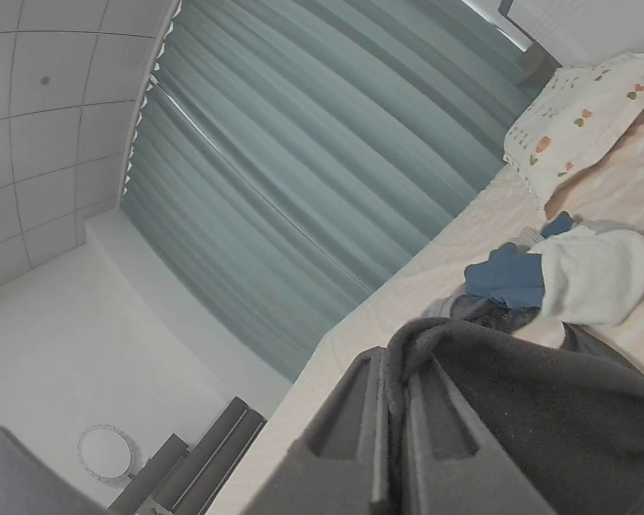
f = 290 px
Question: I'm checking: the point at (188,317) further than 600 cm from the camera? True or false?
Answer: False

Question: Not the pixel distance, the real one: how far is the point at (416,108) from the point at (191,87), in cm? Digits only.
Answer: 169.4

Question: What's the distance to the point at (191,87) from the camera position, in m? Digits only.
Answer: 1.891

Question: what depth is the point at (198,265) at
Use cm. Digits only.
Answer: 276.0

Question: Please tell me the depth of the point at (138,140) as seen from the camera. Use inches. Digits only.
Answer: 96.8

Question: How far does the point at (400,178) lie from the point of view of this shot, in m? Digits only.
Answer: 1.521

